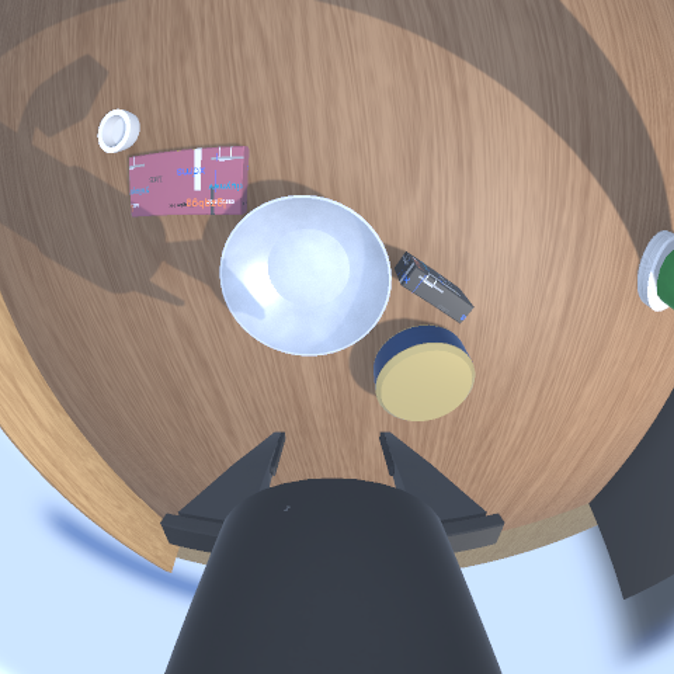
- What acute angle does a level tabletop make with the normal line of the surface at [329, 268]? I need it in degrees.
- 90 deg
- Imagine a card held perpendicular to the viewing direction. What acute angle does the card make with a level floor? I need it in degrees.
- 32 deg
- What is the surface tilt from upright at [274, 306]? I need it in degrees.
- 56 deg
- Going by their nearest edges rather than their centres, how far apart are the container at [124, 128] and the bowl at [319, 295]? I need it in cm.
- 12 cm
